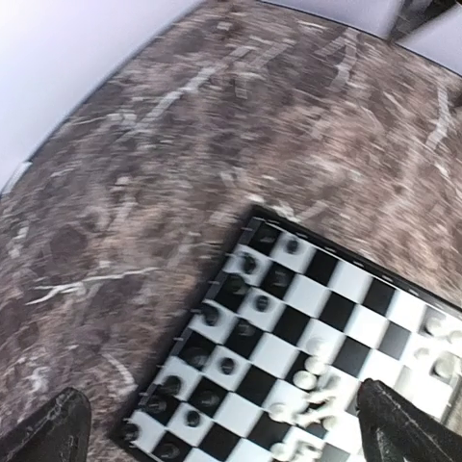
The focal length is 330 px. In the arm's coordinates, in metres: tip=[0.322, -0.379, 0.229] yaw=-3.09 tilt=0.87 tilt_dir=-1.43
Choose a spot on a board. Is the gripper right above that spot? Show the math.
Board: pixel (288, 293)
Going straight down, the gripper lands at: (249, 388)
Offset right in the picture ≈ 0.039 m
Offset up in the picture ≈ 0.086 m
Picture right, in the arm's axes = (cos(yaw), sin(yaw)) = (cos(-3.09), sin(-3.09)) = (-0.999, -0.052)
Picture up, in the arm's axes = (-sin(yaw), cos(yaw)) = (0.052, -0.999)
Move = offset right · picture right + offset up · picture up = 0.039 · (-0.999, -0.052) + 0.086 · (0.052, -0.999) = (-0.034, -0.088) m
Target = tip + move = (0.322, -0.379) + (-0.034, -0.088) = (0.288, -0.467) m
Length of the move = √((-0.034)² + (-0.088)²) = 0.094 m
Lined up (within 0.02 m)? 0.094 ≥ 0.02, so no
